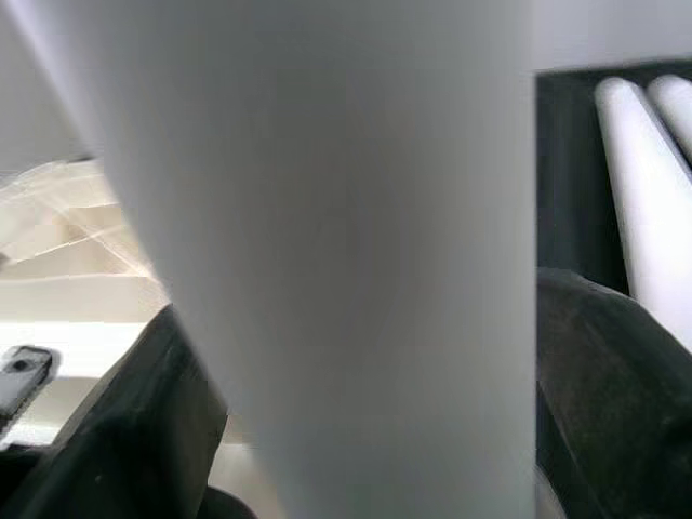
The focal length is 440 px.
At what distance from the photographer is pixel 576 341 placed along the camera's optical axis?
6.9cm

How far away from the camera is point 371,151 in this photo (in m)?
0.050

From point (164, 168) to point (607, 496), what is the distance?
77mm

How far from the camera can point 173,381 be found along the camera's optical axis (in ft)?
0.203

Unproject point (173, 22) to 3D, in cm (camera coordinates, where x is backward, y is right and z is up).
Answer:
(-4.6, -1.9, 2.4)

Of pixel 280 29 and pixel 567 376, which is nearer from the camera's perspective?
pixel 280 29

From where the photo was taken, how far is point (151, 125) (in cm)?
5.1

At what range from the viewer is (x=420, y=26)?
0.153ft

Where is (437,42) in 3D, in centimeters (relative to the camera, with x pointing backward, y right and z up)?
(-4.8, 1.0, 2.3)

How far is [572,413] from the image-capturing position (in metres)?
0.069

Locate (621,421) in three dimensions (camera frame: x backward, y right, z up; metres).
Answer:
(-0.061, 0.038, -0.024)

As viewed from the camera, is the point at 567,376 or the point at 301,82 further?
the point at 567,376

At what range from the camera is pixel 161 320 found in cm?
7.1

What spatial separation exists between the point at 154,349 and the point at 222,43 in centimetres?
4.5

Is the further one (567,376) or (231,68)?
(567,376)

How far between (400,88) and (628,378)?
0.051 m

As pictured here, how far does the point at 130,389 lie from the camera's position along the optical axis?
61mm

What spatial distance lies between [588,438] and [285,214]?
5.7 centimetres

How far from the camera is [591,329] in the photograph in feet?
0.220
